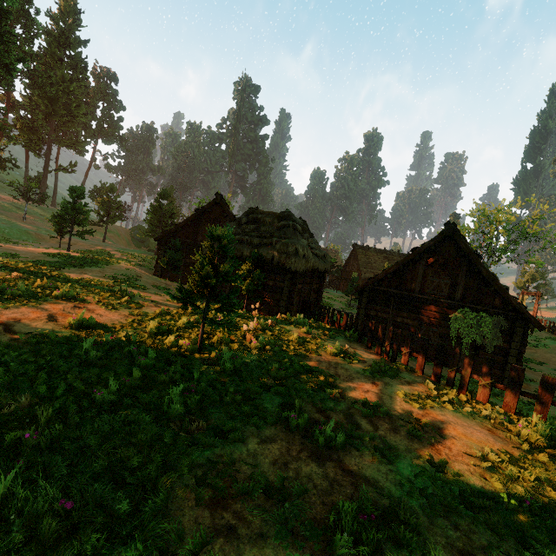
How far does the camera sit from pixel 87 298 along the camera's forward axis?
432 inches

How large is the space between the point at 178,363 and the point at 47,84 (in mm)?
53770

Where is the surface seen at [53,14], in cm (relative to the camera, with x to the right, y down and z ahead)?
(-3479, -4084, 4306)

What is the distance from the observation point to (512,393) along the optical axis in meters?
7.29

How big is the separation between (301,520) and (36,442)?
3.49 m

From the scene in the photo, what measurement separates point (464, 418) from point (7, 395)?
891 centimetres

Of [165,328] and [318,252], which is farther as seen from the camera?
[318,252]

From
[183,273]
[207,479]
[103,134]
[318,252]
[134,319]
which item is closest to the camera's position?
[207,479]

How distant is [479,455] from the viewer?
5062mm

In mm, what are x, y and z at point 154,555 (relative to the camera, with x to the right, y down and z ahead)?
(-1154, 2588, 2592)

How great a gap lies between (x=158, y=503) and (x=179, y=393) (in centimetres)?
202

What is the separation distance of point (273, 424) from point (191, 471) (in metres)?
1.73

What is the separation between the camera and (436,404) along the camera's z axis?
682cm

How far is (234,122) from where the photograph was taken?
78000 mm

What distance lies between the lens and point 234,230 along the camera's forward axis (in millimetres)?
17375

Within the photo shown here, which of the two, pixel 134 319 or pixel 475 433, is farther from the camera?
pixel 134 319

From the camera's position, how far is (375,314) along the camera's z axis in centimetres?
1775

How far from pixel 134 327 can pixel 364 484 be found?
7675 millimetres

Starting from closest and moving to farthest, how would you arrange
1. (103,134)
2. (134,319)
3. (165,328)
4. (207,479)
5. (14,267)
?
(207,479)
(165,328)
(134,319)
(14,267)
(103,134)

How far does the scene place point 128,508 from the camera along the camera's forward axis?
2998mm

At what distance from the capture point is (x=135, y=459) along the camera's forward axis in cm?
365

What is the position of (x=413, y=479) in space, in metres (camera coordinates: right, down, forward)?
(2.12, 3.14, 4.34)

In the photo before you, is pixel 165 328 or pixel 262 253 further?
pixel 262 253
